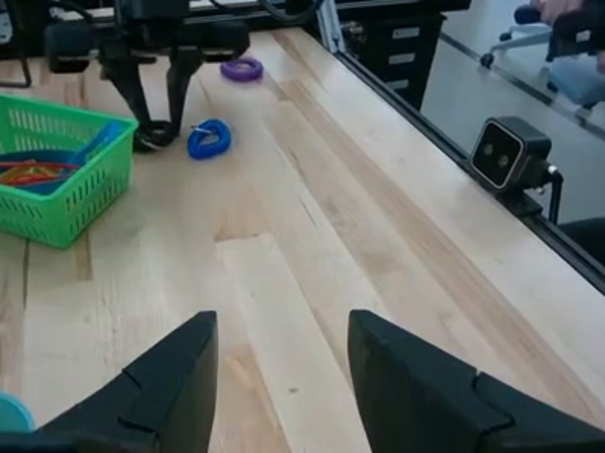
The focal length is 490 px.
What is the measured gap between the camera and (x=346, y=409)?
0.258m

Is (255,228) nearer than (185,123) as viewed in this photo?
Yes

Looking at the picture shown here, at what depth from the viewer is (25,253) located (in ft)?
1.073

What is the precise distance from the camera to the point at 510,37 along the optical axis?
301.6cm

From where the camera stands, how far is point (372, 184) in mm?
424

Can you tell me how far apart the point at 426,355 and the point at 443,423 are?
1.6 cm

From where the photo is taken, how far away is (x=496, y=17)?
126.69 inches

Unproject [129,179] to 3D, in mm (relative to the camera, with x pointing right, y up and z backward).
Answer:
(-143, 39, -393)

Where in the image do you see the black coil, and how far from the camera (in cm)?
[153, 140], 44.3 cm

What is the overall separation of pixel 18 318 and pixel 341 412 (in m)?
0.202

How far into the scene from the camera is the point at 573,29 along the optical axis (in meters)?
0.490

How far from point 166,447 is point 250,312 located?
0.249 meters

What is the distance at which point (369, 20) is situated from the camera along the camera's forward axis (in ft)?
2.472

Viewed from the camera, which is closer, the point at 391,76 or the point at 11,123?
the point at 11,123

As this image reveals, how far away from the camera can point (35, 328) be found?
279mm

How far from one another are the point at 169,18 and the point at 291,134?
0.152 meters

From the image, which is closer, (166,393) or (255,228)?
(166,393)

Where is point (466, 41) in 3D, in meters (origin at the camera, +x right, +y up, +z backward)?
(0.967, 1.107, -3.114)
